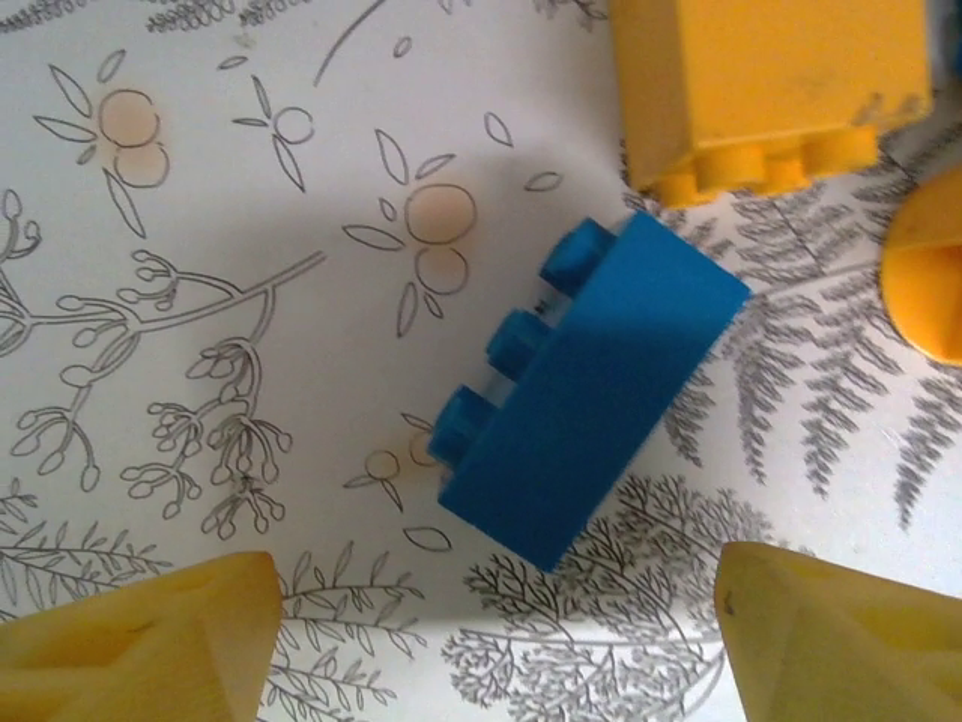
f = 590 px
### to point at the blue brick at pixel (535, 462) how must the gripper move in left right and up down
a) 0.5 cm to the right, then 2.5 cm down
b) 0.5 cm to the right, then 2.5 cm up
b) 0.5 cm to the right, then 2.5 cm up

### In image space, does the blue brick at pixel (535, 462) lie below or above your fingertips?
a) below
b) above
b) above

